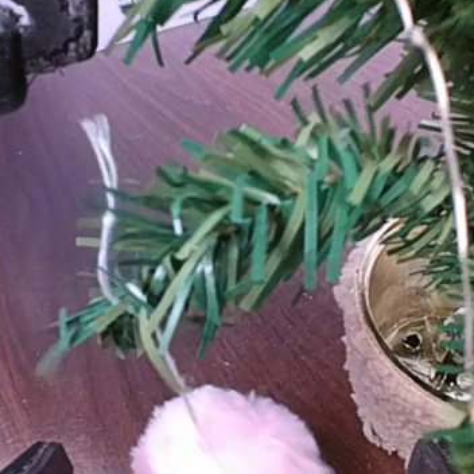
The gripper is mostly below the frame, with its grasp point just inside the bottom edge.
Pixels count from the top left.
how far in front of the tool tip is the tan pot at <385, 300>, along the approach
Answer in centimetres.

9.6cm or so.

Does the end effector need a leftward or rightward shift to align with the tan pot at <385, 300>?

Should be right.

